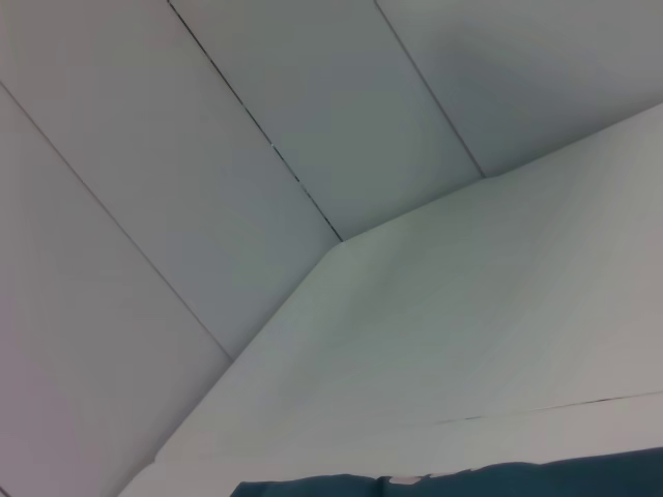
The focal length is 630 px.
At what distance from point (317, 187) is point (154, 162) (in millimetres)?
340

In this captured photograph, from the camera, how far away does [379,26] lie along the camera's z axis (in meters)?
1.027

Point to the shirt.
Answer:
(467, 485)

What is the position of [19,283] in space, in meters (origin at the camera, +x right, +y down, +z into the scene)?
(-0.445, 0.045, 0.886)

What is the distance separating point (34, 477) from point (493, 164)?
831 millimetres

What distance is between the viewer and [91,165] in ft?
3.298

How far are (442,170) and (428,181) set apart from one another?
1.54 inches

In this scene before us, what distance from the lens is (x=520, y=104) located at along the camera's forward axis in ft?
3.216

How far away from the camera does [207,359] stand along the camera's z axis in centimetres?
106.2

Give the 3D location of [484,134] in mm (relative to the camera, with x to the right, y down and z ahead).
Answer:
(242, -194, 1038)

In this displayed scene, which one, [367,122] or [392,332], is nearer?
[392,332]

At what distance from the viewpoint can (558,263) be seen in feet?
2.175

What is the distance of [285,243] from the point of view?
4.092 feet

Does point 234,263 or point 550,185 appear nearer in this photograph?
point 550,185

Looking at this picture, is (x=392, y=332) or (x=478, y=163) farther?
(x=478, y=163)

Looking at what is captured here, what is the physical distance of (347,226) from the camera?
1307mm

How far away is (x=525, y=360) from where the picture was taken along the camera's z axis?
0.553 m

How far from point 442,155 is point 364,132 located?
0.155 meters
